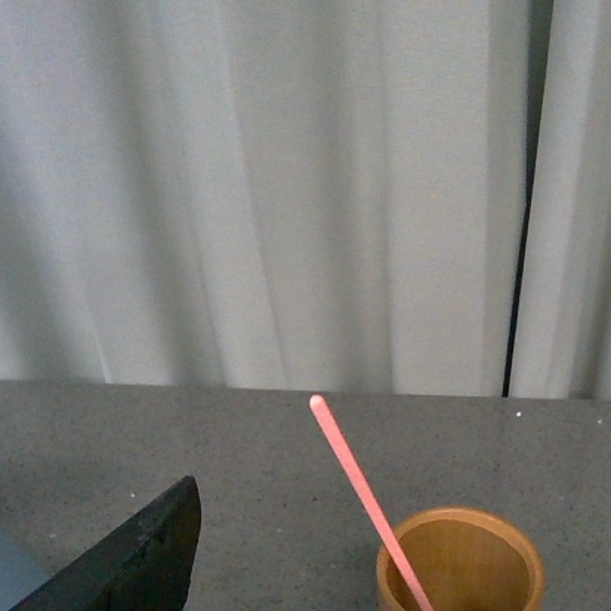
Question: How far in the gripper's pointing direction does the slim pink chopstick seen at column 327, row 422 lie beyond the fingertips? A rough figure will do.
Answer: Along the gripper's pointing direction, the slim pink chopstick seen at column 327, row 422 lies ahead of the fingertips by 14 cm.

Question: If the jaws kept going straight ahead, would they pass within 5 cm of the slim pink chopstick seen at column 327, row 422? True or false?
Answer: false

